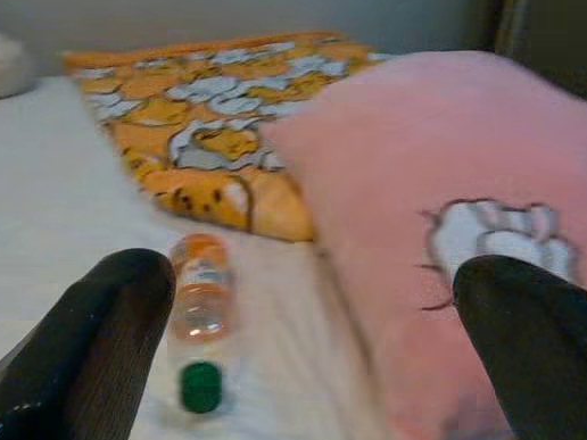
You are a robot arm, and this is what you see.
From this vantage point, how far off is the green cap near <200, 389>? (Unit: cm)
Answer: It's about 29.0 cm away.
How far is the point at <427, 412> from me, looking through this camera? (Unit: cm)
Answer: About 23.4 cm from the camera.
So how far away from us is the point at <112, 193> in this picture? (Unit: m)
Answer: The camera is 0.592 m from the point at <112, 193>.
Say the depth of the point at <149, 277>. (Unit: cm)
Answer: Roughly 8.9 cm from the viewpoint.
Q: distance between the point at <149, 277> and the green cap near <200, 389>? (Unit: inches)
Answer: 8.9 in
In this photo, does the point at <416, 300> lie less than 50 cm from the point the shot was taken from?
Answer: Yep.
